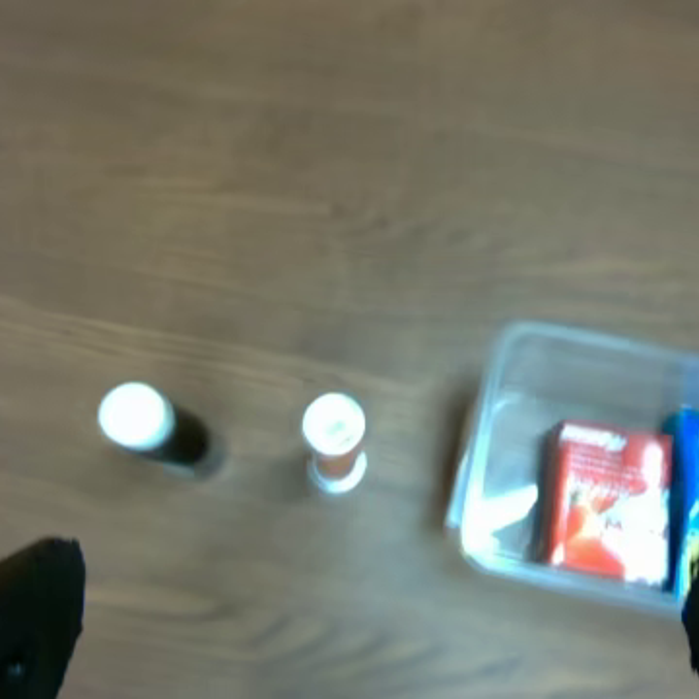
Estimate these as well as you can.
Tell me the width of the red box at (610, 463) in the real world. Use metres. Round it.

I'd estimate 0.07m.

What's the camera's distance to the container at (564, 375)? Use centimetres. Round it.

Depth: 44cm.

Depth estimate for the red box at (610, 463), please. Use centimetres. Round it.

Around 39cm.

